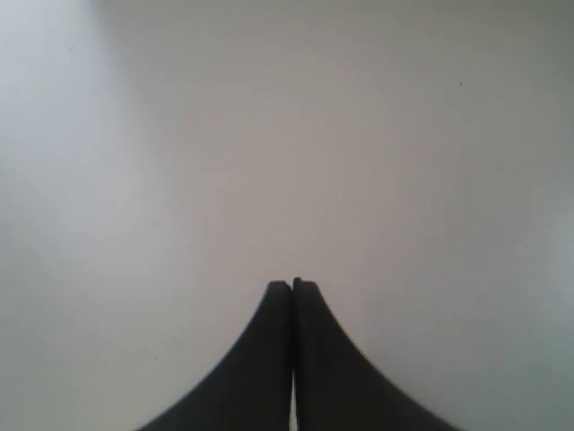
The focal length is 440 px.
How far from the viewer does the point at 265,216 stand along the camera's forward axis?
0.938 ft

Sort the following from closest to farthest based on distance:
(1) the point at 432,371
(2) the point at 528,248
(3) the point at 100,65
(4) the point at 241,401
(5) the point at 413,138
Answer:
(4) the point at 241,401, (1) the point at 432,371, (2) the point at 528,248, (5) the point at 413,138, (3) the point at 100,65

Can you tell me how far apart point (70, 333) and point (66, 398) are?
0.110 feet

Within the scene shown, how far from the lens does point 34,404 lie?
0.706ft

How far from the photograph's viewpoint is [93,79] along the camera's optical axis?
39.7 cm

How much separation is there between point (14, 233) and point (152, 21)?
280mm

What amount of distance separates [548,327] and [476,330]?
0.122ft

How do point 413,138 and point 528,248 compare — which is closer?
point 528,248

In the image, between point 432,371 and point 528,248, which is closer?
point 432,371

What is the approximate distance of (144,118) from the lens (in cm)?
35.8

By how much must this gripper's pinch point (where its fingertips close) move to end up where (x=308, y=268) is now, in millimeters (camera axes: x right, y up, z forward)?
(12, -11, 139)

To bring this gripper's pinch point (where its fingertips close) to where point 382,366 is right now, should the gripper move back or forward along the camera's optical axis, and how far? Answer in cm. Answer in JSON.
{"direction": "forward", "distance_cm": 10.2}

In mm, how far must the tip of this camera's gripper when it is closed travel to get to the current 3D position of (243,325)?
125

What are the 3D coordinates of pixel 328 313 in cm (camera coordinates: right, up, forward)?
(0.9, -2.5, 9.5)

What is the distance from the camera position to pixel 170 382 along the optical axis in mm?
219

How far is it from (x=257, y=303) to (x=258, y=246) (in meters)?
0.038

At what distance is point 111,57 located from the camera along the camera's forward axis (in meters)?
0.423

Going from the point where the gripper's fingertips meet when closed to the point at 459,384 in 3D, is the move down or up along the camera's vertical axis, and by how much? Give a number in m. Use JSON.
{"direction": "down", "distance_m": 0.059}

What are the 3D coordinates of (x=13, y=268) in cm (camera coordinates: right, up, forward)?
(-16.1, -4.3, 26.5)

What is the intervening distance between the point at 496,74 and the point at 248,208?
0.258 meters

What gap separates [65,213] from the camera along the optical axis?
292 millimetres

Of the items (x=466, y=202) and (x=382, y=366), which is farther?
(x=466, y=202)

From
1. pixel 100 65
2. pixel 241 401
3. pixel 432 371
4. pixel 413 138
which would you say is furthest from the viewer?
pixel 100 65

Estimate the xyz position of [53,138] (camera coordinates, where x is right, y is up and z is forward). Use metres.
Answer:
(-0.179, 0.044, 0.343)

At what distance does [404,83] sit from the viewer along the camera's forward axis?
1.265 ft

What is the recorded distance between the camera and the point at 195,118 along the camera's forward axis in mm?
357

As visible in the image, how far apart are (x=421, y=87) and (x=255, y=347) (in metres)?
0.346
